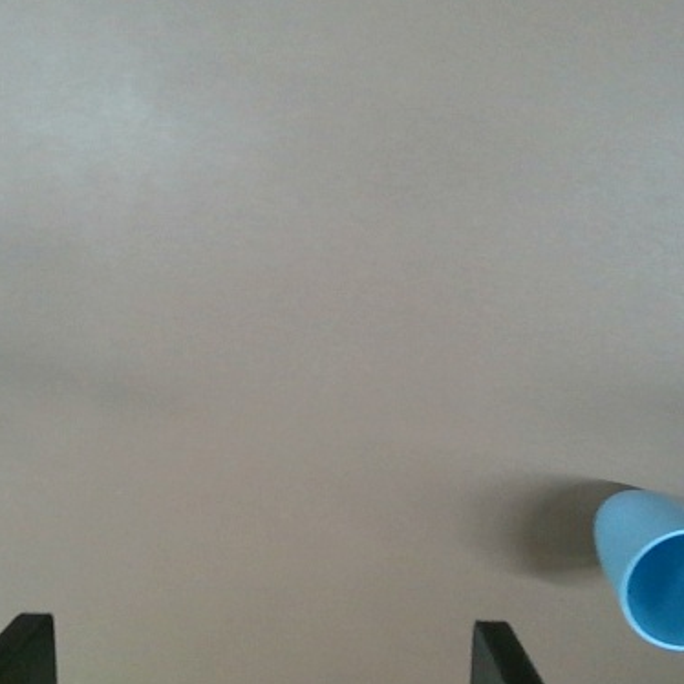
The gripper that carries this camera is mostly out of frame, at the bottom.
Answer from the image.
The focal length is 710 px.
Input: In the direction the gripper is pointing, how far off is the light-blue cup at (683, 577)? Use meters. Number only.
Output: 0.302
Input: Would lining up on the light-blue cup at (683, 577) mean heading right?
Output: yes
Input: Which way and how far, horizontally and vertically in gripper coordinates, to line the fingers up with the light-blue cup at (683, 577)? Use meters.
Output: right: 0.261; down: 0.089
